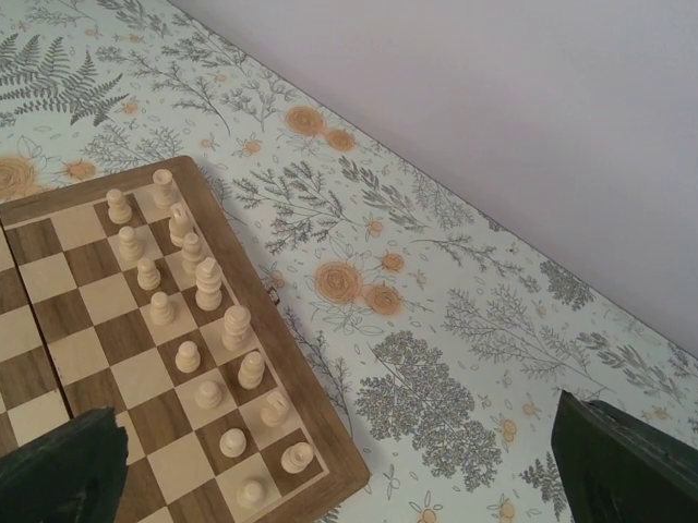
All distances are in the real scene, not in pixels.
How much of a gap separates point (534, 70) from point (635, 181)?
118 millimetres

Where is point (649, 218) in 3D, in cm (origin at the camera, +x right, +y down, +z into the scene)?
(24.5, -3.5, 38.4)

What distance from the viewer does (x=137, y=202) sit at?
13.94 inches

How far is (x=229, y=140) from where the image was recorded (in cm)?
43.6

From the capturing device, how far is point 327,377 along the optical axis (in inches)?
13.80

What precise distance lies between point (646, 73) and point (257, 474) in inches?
14.34

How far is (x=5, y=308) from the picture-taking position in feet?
0.963

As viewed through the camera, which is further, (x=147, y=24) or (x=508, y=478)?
(x=147, y=24)

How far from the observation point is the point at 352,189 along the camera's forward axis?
0.444 meters

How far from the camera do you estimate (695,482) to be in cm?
6.2

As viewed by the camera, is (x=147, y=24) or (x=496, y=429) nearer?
(x=496, y=429)

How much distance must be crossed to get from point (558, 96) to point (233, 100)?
29.4 cm

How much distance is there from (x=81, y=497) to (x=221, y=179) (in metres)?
0.358

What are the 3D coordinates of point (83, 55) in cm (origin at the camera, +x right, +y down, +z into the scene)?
(-25.6, -19.9, 44.3)

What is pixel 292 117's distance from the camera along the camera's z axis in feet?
1.539

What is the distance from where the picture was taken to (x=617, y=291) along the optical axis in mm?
450

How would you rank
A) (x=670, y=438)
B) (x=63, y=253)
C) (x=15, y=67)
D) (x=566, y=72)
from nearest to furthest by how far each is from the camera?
(x=670, y=438)
(x=63, y=253)
(x=566, y=72)
(x=15, y=67)

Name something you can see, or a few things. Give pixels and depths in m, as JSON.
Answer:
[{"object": "pale men", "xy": [203, 286], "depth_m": 0.302}]
